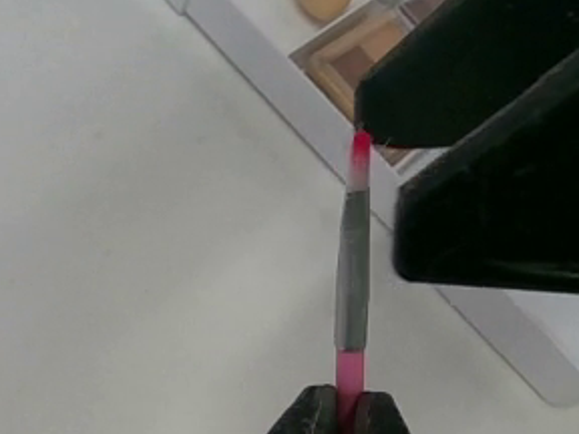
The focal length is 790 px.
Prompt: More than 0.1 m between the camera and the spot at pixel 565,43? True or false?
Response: true

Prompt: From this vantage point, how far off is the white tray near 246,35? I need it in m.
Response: 0.415 m

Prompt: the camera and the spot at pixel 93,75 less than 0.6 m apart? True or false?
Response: true

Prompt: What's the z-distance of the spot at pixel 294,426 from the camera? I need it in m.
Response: 0.119 m

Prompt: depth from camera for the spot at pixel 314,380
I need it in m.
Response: 0.377 m

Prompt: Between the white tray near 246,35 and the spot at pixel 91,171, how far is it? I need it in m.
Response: 0.104 m

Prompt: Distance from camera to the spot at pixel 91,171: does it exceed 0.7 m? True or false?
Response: false

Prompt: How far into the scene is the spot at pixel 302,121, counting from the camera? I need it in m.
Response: 0.422 m

